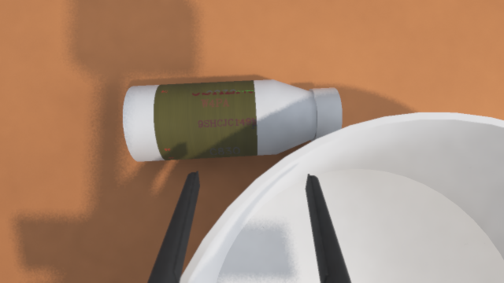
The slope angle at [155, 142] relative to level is 44 degrees.
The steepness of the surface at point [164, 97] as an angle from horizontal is 20 degrees.
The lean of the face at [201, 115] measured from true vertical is 80 degrees.
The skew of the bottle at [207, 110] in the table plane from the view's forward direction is 84 degrees.
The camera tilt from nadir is 12 degrees.
